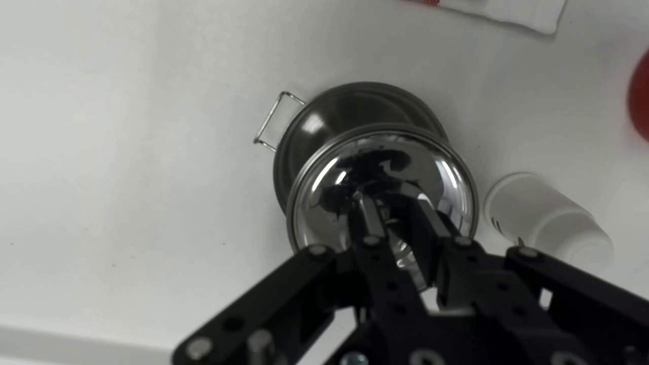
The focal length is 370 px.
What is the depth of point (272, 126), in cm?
23.0
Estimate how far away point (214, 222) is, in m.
0.249
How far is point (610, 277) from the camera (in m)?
0.274
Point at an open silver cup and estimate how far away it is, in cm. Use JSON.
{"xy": [349, 108], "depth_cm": 21.0}
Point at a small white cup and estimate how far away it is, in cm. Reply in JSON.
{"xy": [545, 218], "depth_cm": 20.1}
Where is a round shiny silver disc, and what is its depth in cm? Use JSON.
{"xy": [314, 212], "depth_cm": 17.7}
